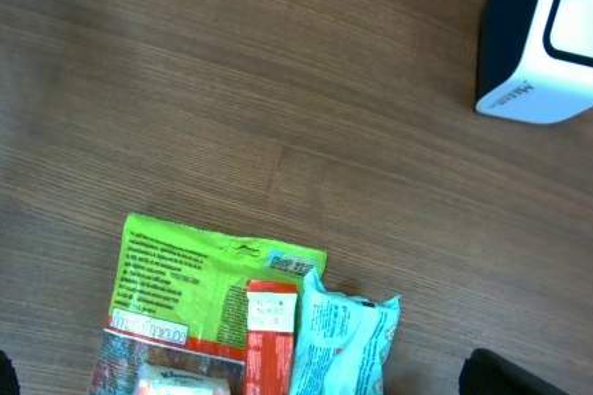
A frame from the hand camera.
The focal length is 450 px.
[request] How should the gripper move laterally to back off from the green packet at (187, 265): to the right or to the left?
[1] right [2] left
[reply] [1]
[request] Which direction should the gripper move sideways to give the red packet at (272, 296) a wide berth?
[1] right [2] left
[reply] [2]
